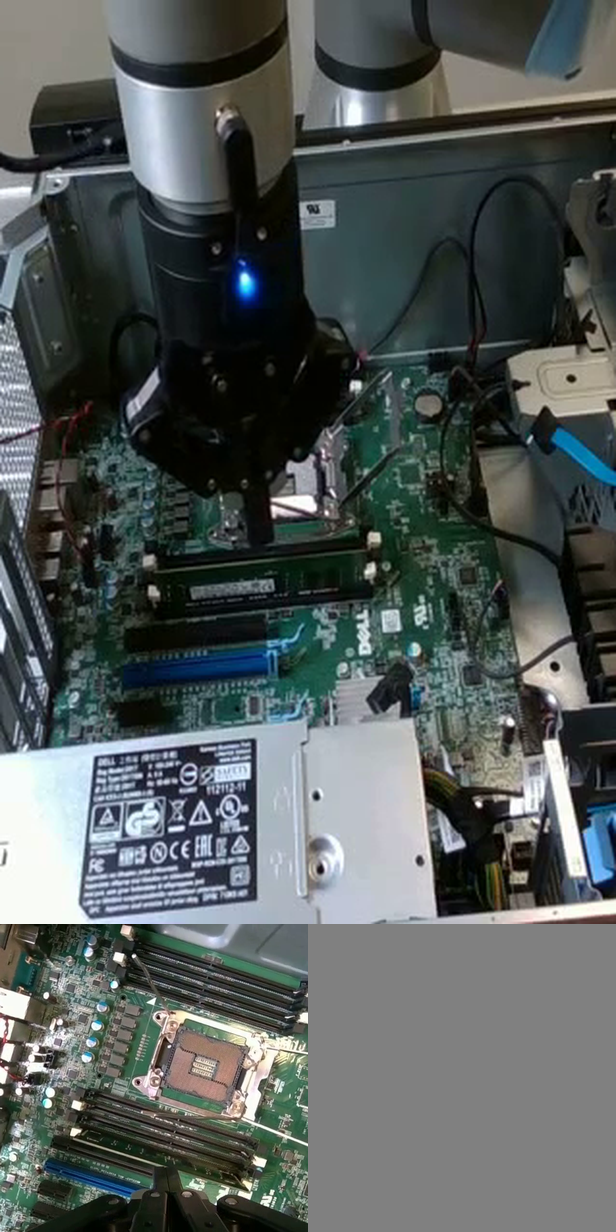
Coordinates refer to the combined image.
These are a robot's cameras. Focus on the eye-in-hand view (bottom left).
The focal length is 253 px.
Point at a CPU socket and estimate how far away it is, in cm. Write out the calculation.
Location: (201, 1065)
Opposite edges: (154, 1052), (259, 1082)
Span in pixels = sqrt((259 - 154)^2 + (1082 - 1052)^2) = 109 px
True span: about 8.6 cm
Depth = focal length * true span / span in pixels = 253 * 8.6 / 109 = 20.0 cm
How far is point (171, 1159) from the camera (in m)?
0.199
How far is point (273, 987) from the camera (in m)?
0.198
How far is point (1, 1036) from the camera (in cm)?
18.1
